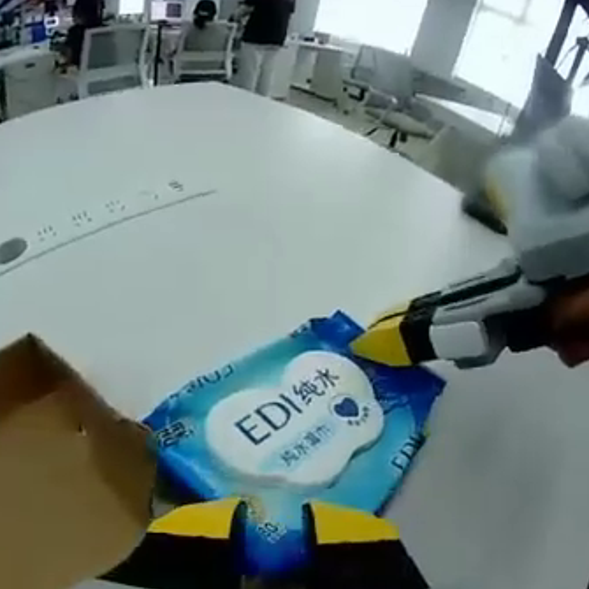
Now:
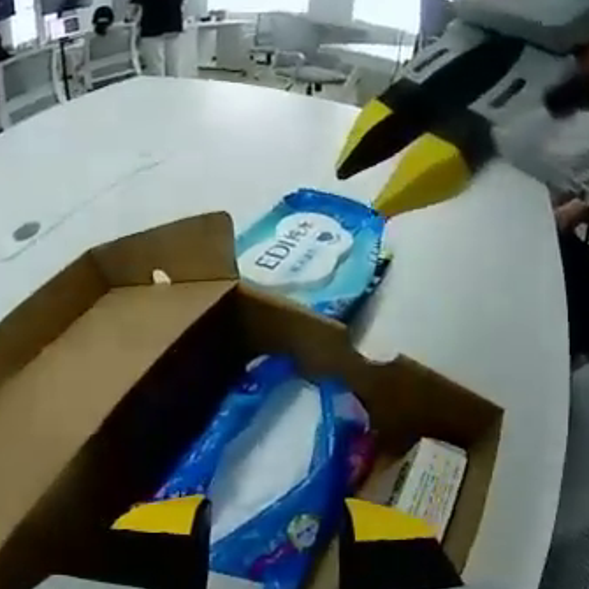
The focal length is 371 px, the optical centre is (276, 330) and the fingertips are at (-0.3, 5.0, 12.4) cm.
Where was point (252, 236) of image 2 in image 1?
[249, 372]
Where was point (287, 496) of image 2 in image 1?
out of view
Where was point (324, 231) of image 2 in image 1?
[348, 396]
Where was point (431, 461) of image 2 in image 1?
out of view
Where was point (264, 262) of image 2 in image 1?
[249, 428]
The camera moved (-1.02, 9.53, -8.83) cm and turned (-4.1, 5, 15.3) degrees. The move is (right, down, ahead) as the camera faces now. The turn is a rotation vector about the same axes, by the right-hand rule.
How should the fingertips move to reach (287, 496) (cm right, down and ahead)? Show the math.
Match in image 1: out of view, so can't triangulate
Estimated depth ≈ 15.3 cm
Right of the camera ≈ 0.5 cm
Down from the camera ≈ 7.4 cm
From the fingertips = (right, down, depth) - fingertips = (0.5, 7.4, 15.3) - (-0.3, 5.0, 12.4) = (0.8, 2.4, 2.9) cm
Would the fingertips close on that exact spot? no
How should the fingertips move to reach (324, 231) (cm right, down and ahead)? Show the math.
Match in image 1: (348, 396)
Lens distortion: small
With the camera's turn undone = (348, 396) rotated by (4.1, -5, -15.3) degrees = (326, 352)
Shift in y = 352 - 231 = 121 px
Pixels from centre = 352 - 330 = 22 px
Depth = (focal length · move down - pixels from centre · move ahead) / shift = (371 · 9.53 - 22 · (-8.83)) / 121 = (3535.63 - (-194.26)) / 121 = 3729.89 / 121 = 30.8 cm
Right of the camera ≈ 4.1 cm
Down from the camera ≈ -8.5 cm
From the fingertips = (right, down, depth) - fingertips = (4.1, -8.5, 30.8) - (-0.3, 5.0, 12.4) = (4.4, -13.5, 18.4) cm
Would the fingertips close on that exact spot? no
